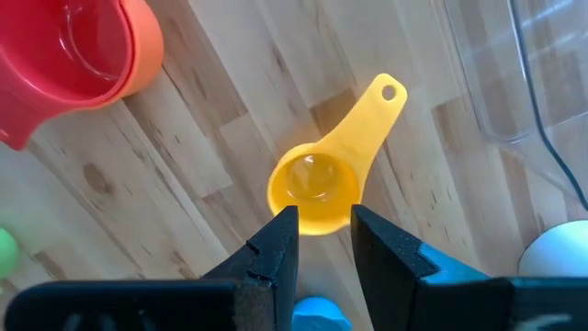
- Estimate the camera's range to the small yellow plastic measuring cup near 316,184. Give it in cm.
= 26.5
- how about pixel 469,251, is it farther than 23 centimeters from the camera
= Yes
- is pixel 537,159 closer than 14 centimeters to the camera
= No
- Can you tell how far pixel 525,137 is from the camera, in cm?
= 25.2
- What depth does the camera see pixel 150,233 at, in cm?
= 28.6
